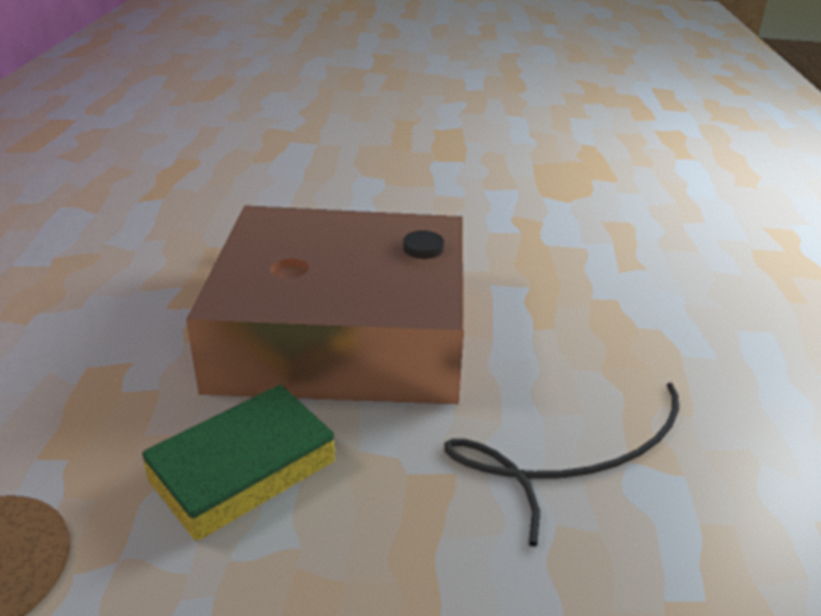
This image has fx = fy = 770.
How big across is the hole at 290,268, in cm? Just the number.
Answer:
2.7
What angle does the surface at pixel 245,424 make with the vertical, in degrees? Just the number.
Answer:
90
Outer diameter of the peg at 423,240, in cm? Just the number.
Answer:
3.1
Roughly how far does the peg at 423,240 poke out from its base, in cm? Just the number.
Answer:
0.7
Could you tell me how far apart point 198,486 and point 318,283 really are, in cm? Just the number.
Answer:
15.9
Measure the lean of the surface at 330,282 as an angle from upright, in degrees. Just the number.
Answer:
90
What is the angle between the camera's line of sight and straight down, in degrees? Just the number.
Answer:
55
